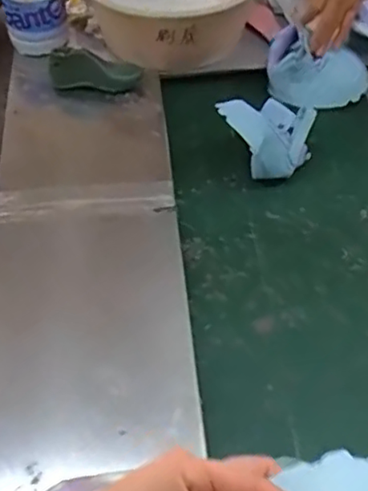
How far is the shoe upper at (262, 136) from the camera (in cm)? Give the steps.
Opposite edges: (217, 111), (316, 111)
Real span ≈ 13.7 cm
Span in pixels = 316 − 217 = 99 px
Focal length ≈ 620 px
Depth = focal length × real span / span in pixels = 620 × 13.7 / 99 = 85.8 cm
